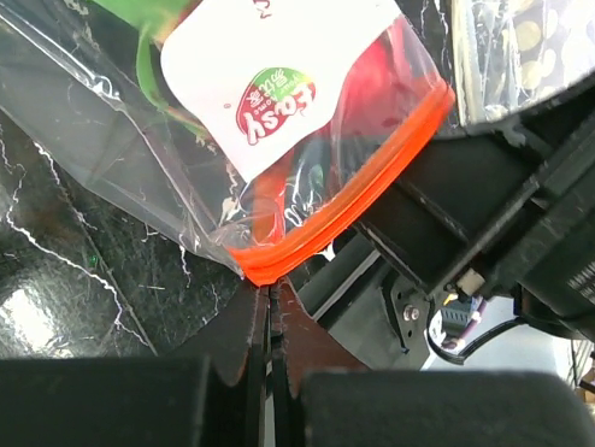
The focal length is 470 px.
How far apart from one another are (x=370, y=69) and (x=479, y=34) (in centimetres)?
35.5

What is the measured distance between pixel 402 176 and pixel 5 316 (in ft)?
0.549

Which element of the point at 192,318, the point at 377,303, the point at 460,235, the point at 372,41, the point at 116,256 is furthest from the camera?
the point at 377,303

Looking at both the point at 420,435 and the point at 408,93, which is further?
the point at 408,93

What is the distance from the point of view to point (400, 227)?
0.604 feet

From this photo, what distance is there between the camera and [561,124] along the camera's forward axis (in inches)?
6.48

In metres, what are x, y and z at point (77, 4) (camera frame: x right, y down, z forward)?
(-0.086, -0.086, 0.179)

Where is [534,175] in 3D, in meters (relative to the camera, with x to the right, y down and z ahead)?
(0.080, -0.016, 0.162)

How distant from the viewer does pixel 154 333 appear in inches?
9.17

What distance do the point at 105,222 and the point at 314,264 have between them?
0.151 metres

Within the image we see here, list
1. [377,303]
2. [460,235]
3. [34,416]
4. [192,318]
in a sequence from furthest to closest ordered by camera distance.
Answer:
[377,303] > [192,318] > [460,235] > [34,416]

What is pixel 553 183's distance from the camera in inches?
6.31

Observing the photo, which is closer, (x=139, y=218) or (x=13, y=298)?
(x=13, y=298)

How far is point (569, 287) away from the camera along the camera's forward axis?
0.644 feet

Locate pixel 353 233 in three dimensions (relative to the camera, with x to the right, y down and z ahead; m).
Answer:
(0.041, 0.007, 0.351)

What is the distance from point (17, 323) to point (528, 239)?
20.3cm

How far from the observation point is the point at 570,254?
0.191m

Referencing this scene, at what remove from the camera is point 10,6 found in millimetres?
171

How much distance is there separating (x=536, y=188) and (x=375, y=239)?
0.196 feet

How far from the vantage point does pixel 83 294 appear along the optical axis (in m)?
0.205

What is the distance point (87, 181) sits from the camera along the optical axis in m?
0.199

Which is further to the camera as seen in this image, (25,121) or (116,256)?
(116,256)
